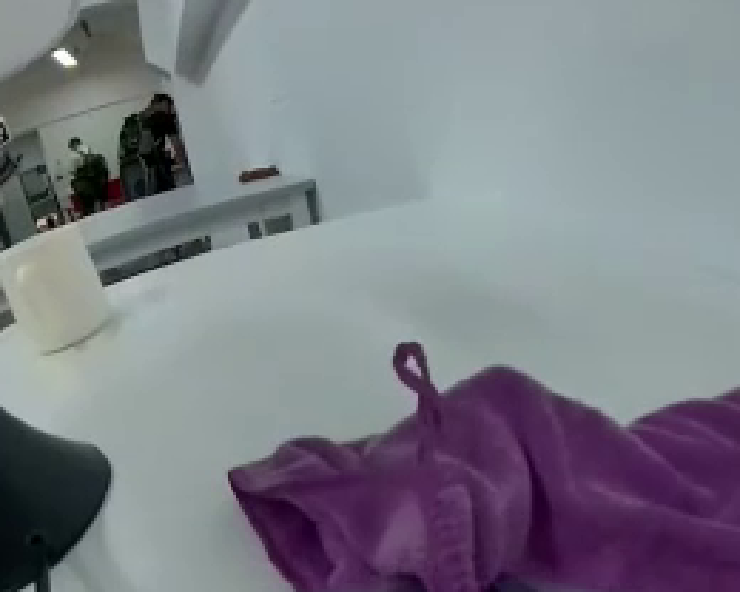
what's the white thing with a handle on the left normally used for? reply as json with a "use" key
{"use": "holding drinks"}
Find the depth of the spot at pixel [687, 112]. (in metres) Format: JSON
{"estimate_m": 0.253}
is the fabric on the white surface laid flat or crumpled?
crumpled up
Camera distance of the spot at pixel [562, 288]? (in metres) Format: JSON
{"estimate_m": 0.307}
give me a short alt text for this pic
a rumpled purple cloth with a small loop lies on a white surface near a white mug, with people in the background.
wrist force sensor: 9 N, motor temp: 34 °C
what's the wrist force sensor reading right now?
the wrist force sensor reads 9 N.
Give me the range from the camera to the purple cloth located at [644, 490]. (in metres) Format: JSON
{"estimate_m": 0.116}
